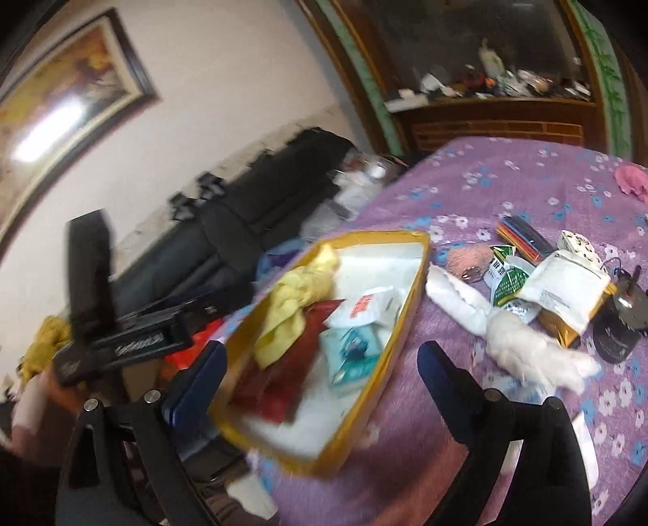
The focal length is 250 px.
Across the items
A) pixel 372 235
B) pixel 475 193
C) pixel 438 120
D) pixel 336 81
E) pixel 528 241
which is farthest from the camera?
pixel 336 81

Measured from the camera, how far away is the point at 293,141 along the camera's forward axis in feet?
4.468

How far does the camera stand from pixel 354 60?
1.220 meters

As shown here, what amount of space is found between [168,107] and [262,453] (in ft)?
5.126

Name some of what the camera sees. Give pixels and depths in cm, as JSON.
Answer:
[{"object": "pale pink puff", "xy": [470, 255], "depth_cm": 23.6}]

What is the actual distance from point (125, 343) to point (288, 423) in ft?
0.560

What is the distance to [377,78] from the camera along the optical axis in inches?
44.56

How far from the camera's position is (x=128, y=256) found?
104.4 cm

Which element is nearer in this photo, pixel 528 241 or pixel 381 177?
pixel 528 241

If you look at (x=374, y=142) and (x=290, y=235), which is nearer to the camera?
(x=290, y=235)

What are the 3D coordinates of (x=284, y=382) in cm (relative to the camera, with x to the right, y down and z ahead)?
(-3.8, 11.0, 23.0)

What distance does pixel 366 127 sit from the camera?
4.929 ft

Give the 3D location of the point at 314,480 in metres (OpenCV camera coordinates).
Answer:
(-0.007, 0.178, 0.157)

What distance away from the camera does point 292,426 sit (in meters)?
0.207

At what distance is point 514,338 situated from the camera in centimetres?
14.9

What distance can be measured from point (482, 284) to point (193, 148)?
1.442 m

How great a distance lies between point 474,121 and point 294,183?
1003 mm

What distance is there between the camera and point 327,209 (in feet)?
3.462
